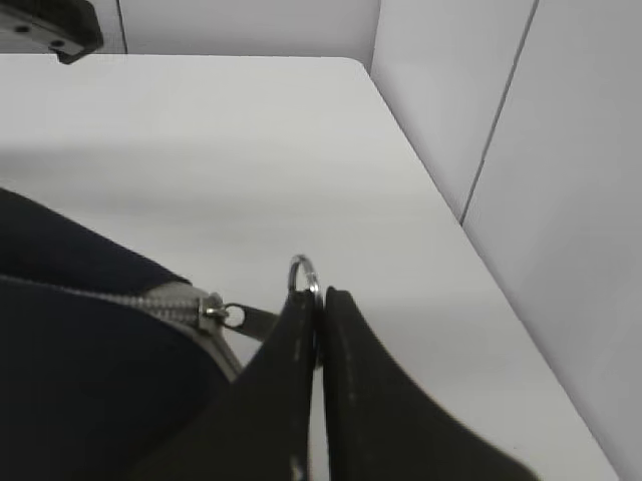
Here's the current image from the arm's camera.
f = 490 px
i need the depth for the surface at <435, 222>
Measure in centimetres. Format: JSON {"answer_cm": 43.2}
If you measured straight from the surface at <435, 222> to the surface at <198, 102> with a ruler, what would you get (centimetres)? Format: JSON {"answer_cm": 32.8}
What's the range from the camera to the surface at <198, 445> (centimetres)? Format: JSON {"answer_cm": 6.3}
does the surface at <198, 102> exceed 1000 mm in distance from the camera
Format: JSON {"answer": false}
